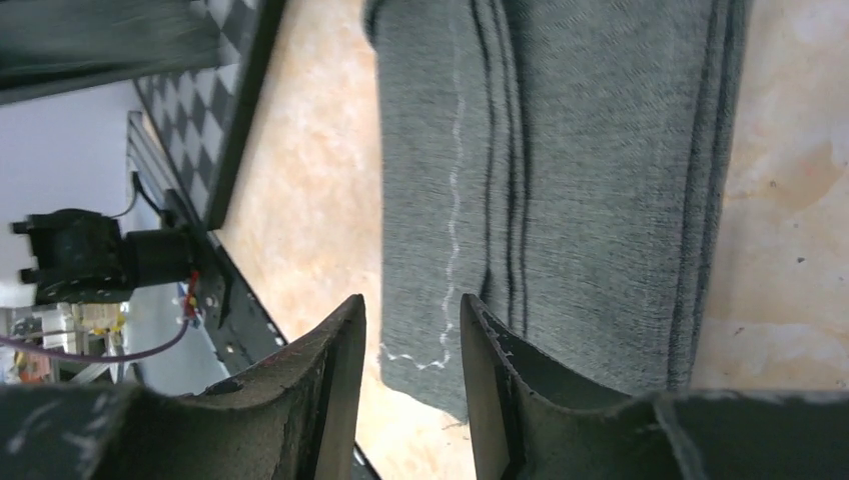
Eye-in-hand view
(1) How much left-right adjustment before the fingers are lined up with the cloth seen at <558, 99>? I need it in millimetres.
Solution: Right by 59 millimetres.
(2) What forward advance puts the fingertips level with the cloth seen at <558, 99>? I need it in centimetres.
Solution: Approx. 7.8 centimetres.
